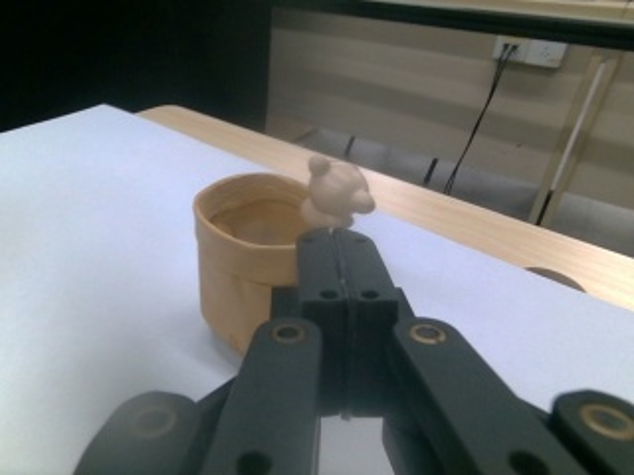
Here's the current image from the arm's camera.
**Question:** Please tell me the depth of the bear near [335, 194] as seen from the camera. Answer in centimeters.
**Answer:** 18.6 cm

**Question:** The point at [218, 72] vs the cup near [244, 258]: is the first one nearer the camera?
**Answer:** nope

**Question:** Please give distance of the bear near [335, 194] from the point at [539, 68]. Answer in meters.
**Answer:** 1.243 m

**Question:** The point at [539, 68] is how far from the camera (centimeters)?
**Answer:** 118.7 cm

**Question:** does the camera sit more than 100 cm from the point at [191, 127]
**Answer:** nope

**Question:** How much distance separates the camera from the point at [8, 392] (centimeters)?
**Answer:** 20.1 cm

